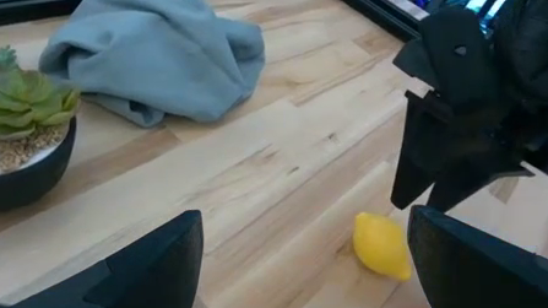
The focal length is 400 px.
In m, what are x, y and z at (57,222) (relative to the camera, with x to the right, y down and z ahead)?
(-0.157, 0.050, 0.283)

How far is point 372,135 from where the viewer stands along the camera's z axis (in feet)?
1.563

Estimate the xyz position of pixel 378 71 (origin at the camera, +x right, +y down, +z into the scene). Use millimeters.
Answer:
(153, -121, 590)

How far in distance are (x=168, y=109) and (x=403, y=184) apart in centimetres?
21.8

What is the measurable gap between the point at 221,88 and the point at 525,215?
0.379 m

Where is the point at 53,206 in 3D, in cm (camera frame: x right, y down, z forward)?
(-16.4, 3.9, 29.0)

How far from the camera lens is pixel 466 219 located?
427 millimetres

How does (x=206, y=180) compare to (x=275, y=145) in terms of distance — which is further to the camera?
(x=275, y=145)

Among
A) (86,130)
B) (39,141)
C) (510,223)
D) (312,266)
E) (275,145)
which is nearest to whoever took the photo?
(39,141)

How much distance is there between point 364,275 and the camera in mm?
337

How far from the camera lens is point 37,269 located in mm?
257

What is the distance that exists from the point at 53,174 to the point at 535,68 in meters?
0.299

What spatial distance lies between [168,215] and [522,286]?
0.282 meters

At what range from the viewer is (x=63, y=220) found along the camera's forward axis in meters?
0.285

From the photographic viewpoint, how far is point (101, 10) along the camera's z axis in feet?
1.355

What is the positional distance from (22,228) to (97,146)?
92 millimetres

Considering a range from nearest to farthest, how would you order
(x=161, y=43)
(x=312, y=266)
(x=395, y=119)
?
(x=312, y=266) → (x=161, y=43) → (x=395, y=119)

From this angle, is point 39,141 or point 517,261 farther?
point 39,141

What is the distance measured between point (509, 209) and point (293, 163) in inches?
10.50

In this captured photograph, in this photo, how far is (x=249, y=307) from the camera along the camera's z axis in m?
0.286

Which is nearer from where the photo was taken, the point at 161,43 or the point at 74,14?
the point at 161,43

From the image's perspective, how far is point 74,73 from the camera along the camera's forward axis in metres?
0.347

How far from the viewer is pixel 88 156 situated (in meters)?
0.329
